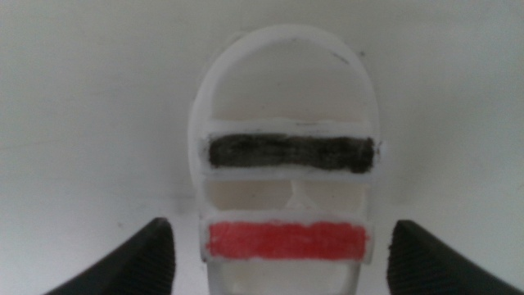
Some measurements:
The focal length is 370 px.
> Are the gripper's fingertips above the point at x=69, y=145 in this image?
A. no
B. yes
A
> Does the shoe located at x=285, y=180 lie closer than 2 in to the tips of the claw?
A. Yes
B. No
A
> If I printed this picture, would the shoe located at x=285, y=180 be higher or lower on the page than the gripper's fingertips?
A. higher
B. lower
A
